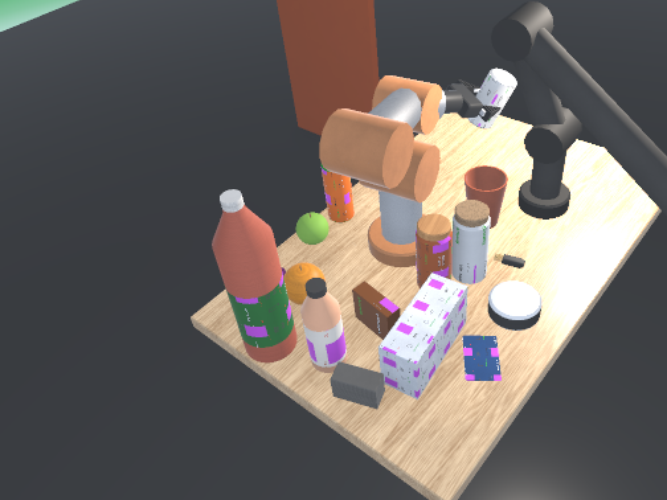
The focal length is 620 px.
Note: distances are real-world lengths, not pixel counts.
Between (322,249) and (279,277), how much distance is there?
0.280 meters

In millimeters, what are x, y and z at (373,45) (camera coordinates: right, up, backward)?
(169, 857, -2568)

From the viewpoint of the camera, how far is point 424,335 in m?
0.907

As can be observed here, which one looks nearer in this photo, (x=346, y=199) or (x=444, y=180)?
(x=346, y=199)

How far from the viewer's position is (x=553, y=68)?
975mm

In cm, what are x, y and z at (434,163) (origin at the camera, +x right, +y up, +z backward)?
(17.2, 14.7, -104.5)

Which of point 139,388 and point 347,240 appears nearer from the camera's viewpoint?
point 347,240

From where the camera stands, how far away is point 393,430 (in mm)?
902

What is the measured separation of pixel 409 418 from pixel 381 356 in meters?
0.099

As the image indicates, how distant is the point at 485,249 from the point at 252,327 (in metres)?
0.404

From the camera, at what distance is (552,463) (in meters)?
1.783

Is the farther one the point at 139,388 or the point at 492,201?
the point at 139,388

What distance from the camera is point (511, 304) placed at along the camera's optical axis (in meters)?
1.000

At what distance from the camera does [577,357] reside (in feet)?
6.652

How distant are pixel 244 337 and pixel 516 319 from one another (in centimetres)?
43.3

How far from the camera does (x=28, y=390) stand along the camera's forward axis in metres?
2.186

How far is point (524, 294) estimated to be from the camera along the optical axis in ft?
3.322
